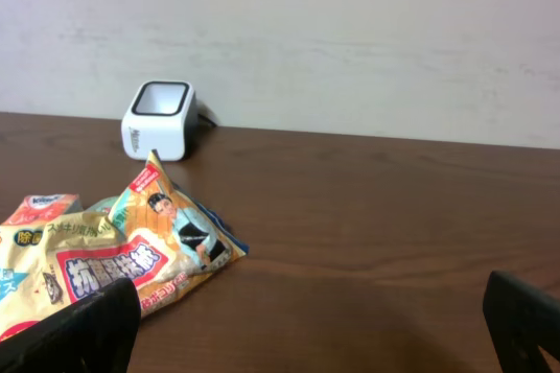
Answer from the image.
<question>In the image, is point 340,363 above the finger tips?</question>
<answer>No.</answer>
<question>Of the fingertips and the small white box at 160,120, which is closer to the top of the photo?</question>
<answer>The small white box at 160,120 is closer to the top edge than the fingertips.</answer>
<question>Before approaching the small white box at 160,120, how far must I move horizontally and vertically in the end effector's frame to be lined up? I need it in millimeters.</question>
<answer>Move the gripper 202 mm to the left and 43 mm down.</answer>
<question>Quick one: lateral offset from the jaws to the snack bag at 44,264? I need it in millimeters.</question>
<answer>185 mm to the left or so.</answer>
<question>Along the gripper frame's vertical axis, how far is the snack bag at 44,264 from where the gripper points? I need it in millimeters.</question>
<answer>The up/down move of the end effector in its own frame that lines it up with the snack bag at 44,264 is 80 mm down.</answer>
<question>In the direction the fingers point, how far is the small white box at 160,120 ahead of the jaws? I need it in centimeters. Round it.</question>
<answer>Still 39 cm.</answer>
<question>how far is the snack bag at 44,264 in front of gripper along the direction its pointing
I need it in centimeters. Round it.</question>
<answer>Looks like 12 cm.</answer>
